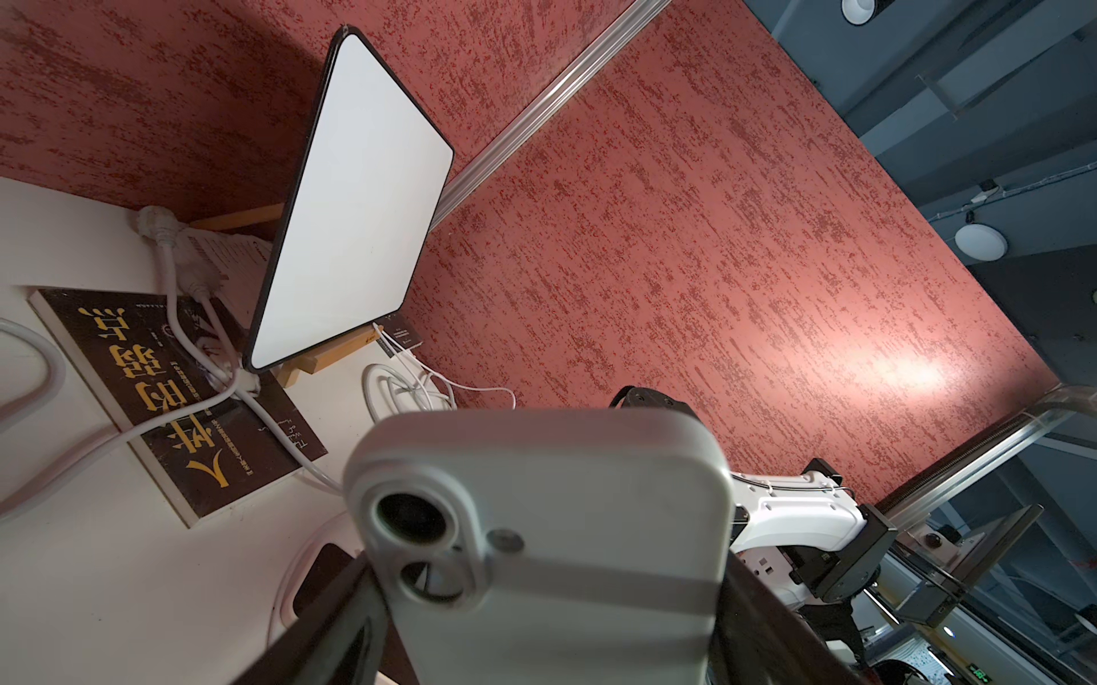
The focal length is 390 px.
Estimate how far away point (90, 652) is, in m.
0.22
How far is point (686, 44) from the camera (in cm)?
76.7
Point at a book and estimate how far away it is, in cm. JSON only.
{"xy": [215, 455], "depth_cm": 32.5}
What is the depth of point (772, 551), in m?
0.43
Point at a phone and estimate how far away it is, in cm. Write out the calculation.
Pixel: (477, 529)
Edge pixels: (365, 546), (728, 546)
Apparent size = 728 - 365 = 363 px
Actual size ~ 6.9 cm
Distance = focal length * actual size / apparent size = 390 * 6.9 / 363 = 7.4 cm
